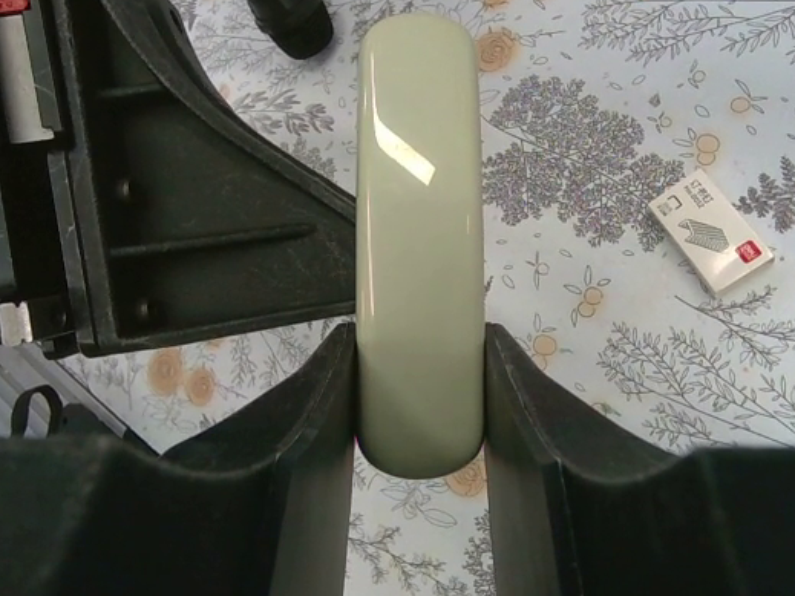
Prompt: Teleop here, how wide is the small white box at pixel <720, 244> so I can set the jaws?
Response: roughly 3.0 centimetres

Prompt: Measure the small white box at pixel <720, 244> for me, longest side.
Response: roughly 5.3 centimetres

